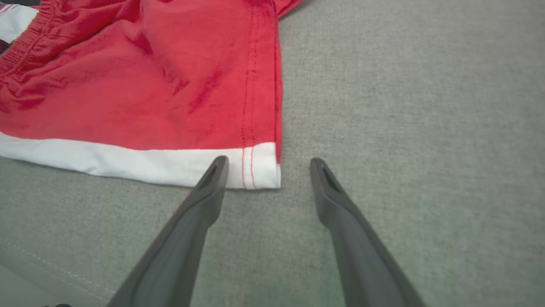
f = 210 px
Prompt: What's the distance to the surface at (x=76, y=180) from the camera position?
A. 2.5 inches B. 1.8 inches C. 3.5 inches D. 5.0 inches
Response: D

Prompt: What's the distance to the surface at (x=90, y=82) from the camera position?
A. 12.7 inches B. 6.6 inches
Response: B

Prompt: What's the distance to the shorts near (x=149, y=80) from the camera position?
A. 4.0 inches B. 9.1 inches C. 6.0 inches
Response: C

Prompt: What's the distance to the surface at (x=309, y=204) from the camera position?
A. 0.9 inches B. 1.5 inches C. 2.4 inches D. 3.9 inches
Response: D

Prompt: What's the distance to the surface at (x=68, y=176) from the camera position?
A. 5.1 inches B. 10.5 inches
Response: A

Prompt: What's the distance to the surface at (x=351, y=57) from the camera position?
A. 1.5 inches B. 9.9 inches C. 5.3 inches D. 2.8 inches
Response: C

